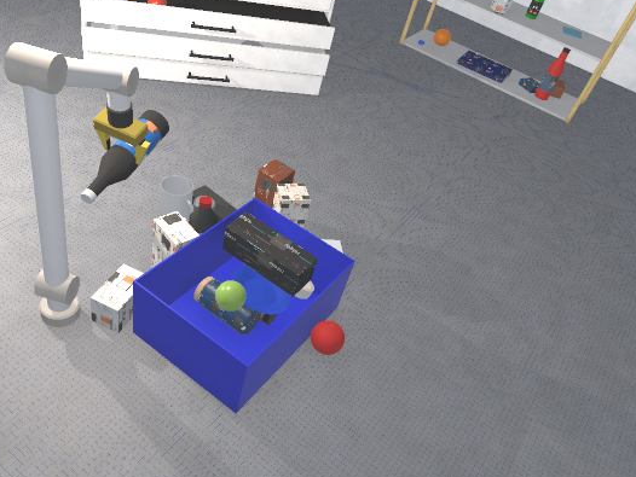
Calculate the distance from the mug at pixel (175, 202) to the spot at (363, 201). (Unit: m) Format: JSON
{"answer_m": 0.61}
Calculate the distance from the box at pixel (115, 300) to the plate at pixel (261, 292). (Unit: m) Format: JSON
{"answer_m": 0.33}
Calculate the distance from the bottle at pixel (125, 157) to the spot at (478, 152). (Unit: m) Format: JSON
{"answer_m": 1.35}
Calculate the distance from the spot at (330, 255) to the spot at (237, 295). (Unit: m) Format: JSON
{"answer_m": 0.27}
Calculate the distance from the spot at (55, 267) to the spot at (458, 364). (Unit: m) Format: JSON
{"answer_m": 0.94}
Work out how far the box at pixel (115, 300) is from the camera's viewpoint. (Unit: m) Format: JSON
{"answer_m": 1.22}
